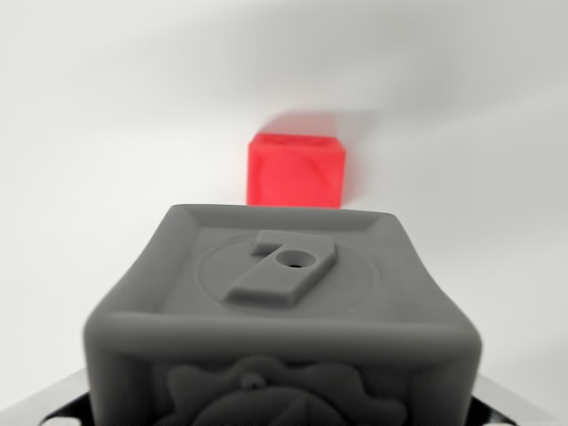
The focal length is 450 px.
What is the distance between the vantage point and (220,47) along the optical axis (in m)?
0.282

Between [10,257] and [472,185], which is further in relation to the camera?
[10,257]

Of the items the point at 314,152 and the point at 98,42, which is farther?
the point at 98,42

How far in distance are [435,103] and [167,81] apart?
17.2 centimetres

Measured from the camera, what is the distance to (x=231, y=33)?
11.00 inches

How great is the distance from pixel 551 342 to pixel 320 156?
23.6 cm

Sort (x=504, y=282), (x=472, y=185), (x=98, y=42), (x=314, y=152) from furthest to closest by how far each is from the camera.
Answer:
(x=504, y=282)
(x=472, y=185)
(x=98, y=42)
(x=314, y=152)

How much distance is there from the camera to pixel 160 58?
284 mm

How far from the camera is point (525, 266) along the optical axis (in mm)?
320

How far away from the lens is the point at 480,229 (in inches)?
12.33

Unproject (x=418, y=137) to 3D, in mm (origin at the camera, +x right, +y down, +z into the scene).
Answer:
(83, -51, 296)

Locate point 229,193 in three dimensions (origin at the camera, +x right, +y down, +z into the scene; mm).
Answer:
(-43, -15, 309)

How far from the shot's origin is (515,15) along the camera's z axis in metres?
0.273

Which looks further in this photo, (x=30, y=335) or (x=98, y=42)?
(x=30, y=335)

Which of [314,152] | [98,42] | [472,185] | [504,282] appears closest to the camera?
[314,152]

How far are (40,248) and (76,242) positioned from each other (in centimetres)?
2.7

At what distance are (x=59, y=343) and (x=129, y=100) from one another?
195 millimetres

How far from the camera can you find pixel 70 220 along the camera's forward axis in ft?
1.040

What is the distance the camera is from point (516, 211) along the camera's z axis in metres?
0.309

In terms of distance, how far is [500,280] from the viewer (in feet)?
1.064

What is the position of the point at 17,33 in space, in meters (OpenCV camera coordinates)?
(-0.171, -0.113, 0.281)

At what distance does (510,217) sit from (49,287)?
33.3 centimetres

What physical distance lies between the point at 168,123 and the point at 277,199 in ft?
0.319
